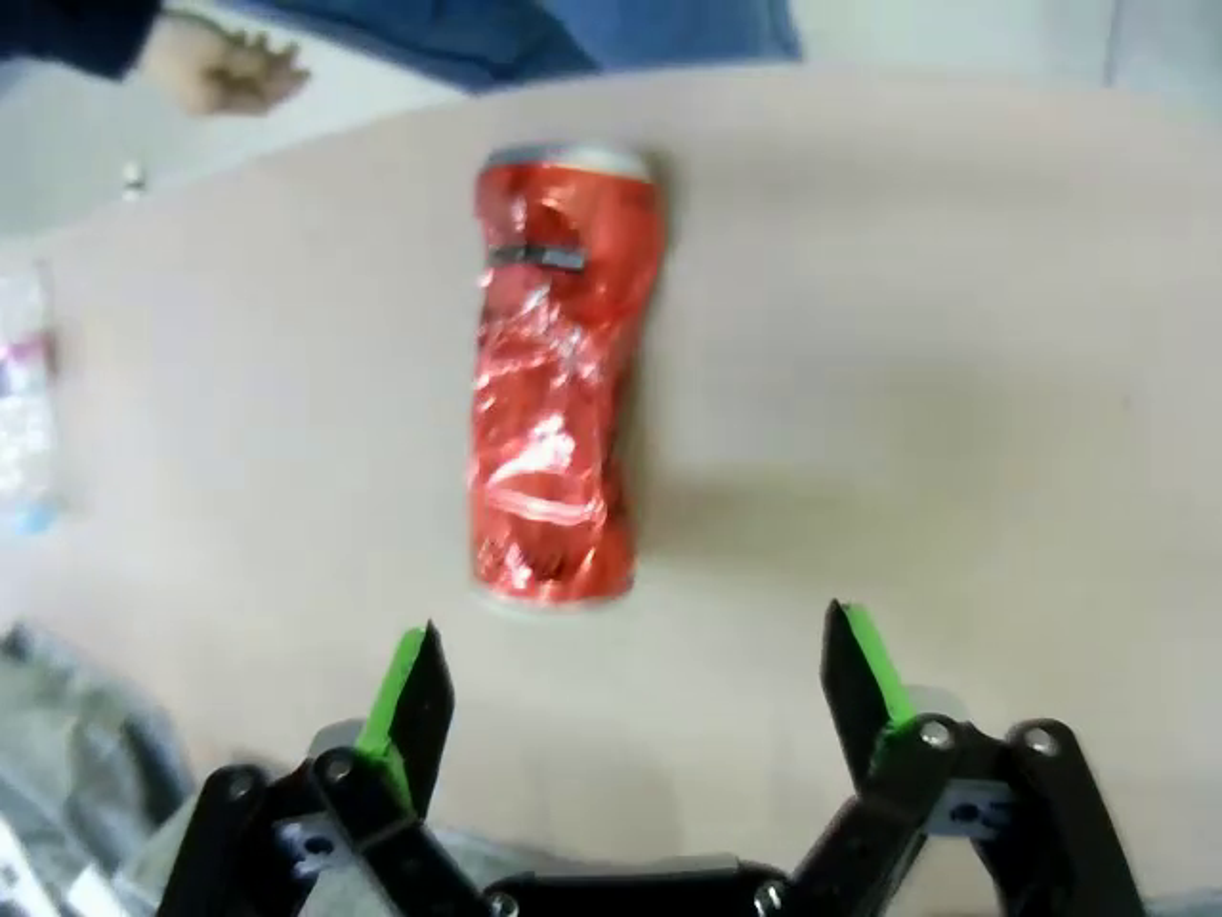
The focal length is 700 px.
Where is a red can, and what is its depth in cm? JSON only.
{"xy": [569, 214], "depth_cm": 17.2}
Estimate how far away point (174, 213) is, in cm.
27.7
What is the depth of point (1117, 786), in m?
0.191
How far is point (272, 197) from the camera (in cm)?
25.4
